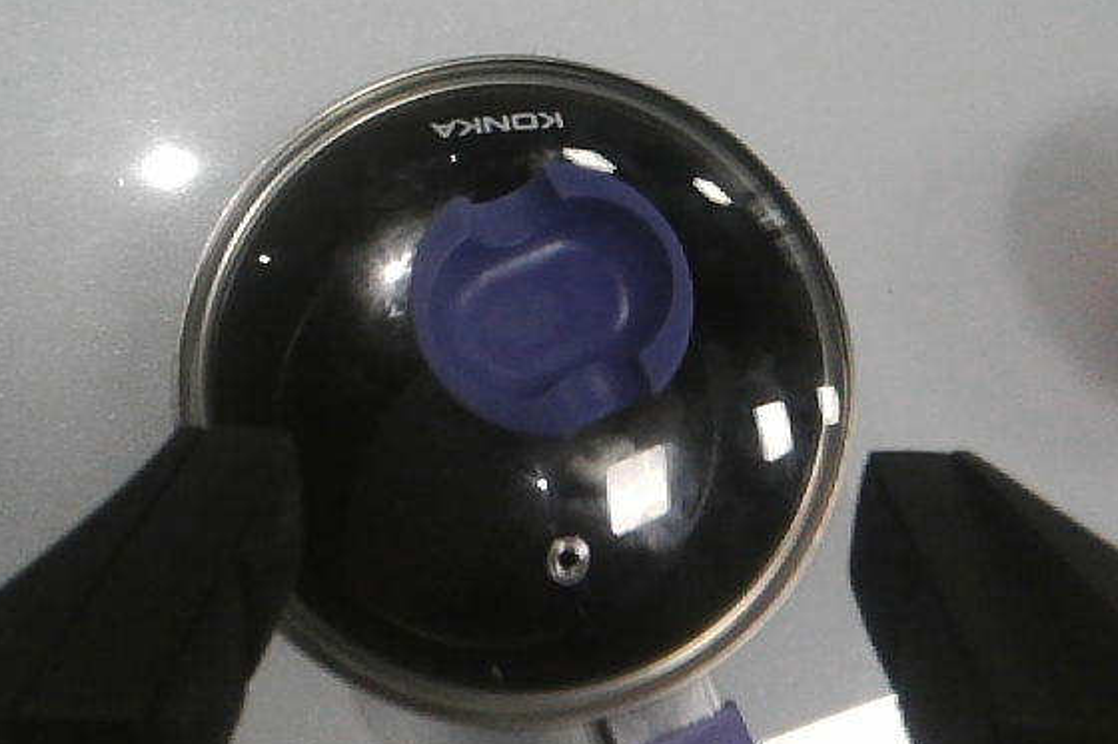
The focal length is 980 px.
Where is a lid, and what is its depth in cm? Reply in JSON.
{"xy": [532, 310], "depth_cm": 21.0}
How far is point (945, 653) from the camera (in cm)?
8.4
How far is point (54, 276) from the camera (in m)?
0.333
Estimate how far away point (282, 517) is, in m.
0.100
